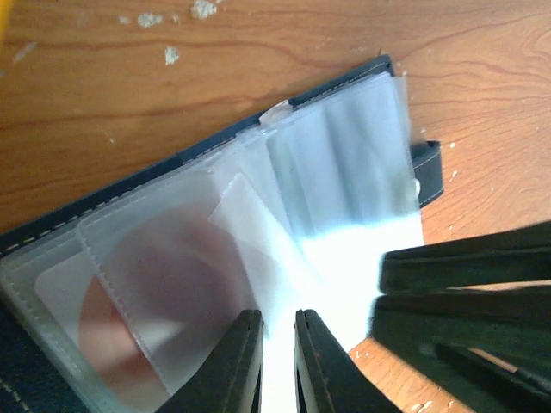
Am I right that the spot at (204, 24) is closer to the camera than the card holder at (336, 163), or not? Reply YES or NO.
YES
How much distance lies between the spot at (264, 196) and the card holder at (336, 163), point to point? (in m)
About 0.030 meters
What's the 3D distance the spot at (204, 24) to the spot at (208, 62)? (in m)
About 0.010 meters
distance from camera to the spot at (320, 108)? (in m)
About 0.108 meters
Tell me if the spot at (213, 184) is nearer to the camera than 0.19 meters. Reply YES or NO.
YES
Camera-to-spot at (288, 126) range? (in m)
About 0.102 meters
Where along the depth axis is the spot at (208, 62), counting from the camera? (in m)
About 0.092 meters
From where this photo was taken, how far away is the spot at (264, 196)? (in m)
About 0.099 meters
